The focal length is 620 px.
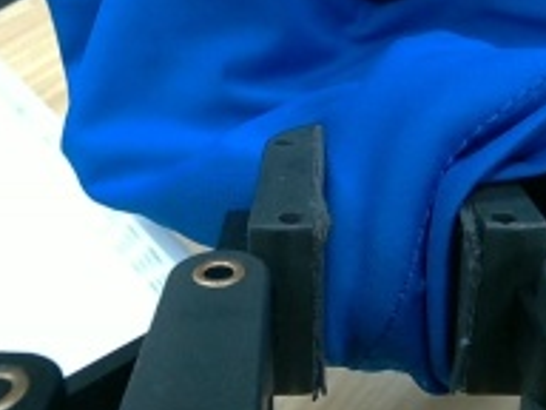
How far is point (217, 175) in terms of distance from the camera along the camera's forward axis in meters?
0.12

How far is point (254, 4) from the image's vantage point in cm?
15.2

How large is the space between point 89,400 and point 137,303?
0.20 m

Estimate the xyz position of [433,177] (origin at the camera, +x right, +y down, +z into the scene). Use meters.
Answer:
(0.023, -0.004, 0.086)

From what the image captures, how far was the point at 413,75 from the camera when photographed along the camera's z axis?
0.10m

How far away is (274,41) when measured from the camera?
15.4 cm

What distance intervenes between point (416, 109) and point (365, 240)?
0.02 meters

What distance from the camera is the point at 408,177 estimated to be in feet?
0.28

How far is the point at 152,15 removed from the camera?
0.15 metres

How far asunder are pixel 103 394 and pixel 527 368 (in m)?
0.05

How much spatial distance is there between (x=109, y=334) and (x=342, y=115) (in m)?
0.19

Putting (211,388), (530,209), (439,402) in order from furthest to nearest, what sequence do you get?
(439,402), (530,209), (211,388)

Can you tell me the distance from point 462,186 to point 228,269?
34mm

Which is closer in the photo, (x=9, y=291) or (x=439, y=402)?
(x=439, y=402)

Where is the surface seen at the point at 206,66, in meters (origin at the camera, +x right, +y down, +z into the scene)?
(-0.016, -0.034, 0.153)

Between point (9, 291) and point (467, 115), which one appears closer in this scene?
point (467, 115)

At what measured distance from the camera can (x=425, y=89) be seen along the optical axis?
0.09 m

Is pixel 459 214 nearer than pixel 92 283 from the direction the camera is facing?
Yes

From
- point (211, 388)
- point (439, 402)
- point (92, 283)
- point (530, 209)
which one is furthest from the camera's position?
point (92, 283)

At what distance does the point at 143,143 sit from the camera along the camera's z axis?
15.2cm

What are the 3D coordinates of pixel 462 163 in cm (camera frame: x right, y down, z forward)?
(2.7, -0.6, 8.5)

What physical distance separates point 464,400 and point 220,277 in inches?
6.38

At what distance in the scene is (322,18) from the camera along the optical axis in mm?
156
